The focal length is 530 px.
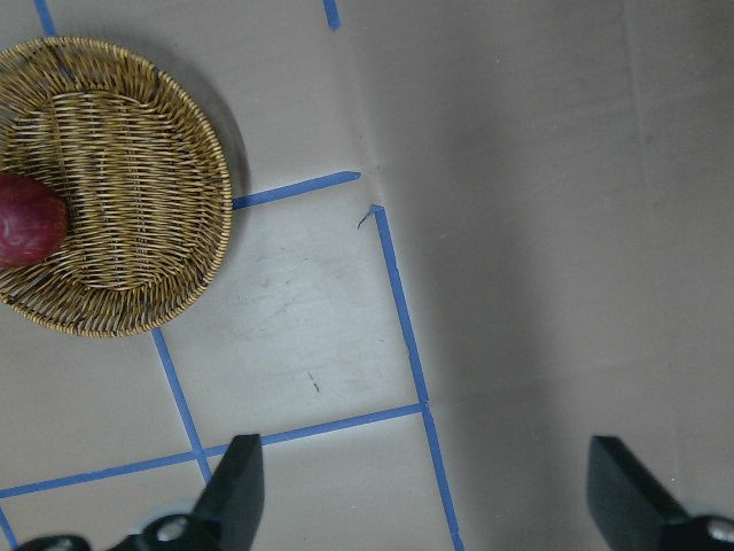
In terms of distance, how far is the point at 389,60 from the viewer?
1.485 ft

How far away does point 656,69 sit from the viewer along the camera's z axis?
0.453 meters

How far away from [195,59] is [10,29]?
158 mm

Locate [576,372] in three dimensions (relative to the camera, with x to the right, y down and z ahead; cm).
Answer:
(19.8, 9.5, 51.4)

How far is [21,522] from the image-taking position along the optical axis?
1.822ft

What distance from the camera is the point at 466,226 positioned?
484 mm

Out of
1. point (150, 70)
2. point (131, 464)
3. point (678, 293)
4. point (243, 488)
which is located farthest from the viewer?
point (131, 464)

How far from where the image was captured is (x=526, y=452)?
1.752 feet

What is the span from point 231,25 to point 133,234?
20.2cm

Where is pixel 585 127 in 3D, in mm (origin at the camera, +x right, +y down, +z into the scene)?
(187, -128, 464)

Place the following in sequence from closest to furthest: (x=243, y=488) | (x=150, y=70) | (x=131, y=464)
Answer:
(x=243, y=488), (x=150, y=70), (x=131, y=464)

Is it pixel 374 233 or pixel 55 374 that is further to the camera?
pixel 55 374

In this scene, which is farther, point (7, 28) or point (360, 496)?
point (360, 496)

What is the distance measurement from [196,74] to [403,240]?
0.755 ft

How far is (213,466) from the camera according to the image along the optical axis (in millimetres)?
540

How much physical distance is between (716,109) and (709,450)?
0.331 m

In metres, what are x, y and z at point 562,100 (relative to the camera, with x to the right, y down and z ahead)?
(0.165, -0.151, 0.459)

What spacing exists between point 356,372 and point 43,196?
1.032ft

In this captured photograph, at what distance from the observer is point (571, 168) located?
1.548 feet

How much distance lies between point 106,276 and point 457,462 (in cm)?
38.5

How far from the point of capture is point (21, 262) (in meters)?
0.437

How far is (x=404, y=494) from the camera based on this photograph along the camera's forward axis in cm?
54.6
